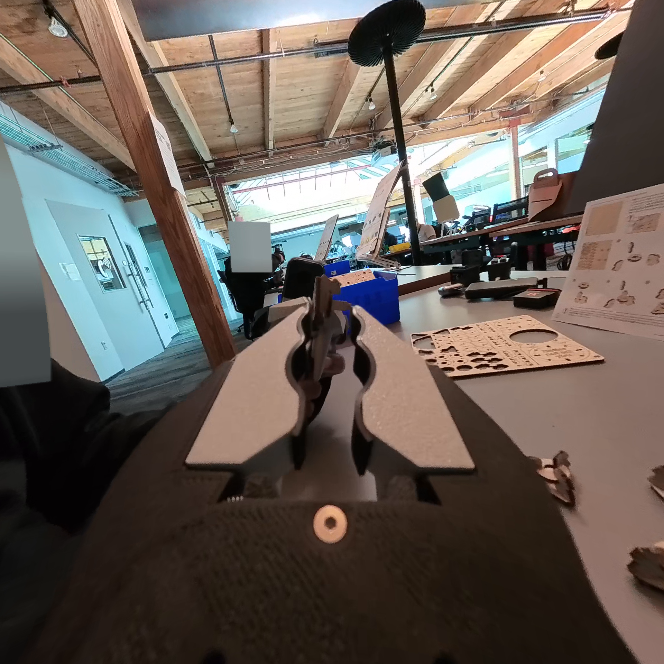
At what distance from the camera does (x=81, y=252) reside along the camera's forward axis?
12.360 feet

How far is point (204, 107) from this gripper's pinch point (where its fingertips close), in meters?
5.566

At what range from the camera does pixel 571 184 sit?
1787 mm

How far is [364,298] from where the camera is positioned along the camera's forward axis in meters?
0.580

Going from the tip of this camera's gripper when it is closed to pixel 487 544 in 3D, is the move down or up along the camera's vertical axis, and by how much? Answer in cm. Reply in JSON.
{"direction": "down", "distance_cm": 5.1}

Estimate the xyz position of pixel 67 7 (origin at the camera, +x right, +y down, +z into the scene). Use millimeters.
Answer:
(-2288, -2808, 2408)

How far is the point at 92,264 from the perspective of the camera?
392.5 centimetres

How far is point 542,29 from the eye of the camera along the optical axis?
411.4cm

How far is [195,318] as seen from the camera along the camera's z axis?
1881 mm

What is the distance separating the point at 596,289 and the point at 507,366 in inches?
7.22

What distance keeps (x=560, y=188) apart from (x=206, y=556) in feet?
8.266

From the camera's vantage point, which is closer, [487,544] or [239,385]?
[487,544]

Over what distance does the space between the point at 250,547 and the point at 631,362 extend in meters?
0.384

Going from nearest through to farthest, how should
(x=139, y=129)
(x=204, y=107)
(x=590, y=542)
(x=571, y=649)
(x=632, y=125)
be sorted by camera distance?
(x=571, y=649) → (x=590, y=542) → (x=632, y=125) → (x=139, y=129) → (x=204, y=107)

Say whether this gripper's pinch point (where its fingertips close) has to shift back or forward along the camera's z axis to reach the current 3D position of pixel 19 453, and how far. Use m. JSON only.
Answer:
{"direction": "forward", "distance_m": 0.070}

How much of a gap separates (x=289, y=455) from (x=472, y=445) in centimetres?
4.5

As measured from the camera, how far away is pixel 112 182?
454.9 centimetres

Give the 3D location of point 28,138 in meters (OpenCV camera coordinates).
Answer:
(-3.475, -2.209, 3.186)

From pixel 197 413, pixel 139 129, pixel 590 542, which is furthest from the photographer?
pixel 139 129

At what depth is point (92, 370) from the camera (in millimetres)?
3422

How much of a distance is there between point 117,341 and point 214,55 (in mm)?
3826

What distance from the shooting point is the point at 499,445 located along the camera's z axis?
6.8cm

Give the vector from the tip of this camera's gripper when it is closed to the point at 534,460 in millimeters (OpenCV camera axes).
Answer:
(128, 96, 24)

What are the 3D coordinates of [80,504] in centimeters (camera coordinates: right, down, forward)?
(-21.8, 15.0, 24.2)

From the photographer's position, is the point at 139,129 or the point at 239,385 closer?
the point at 239,385
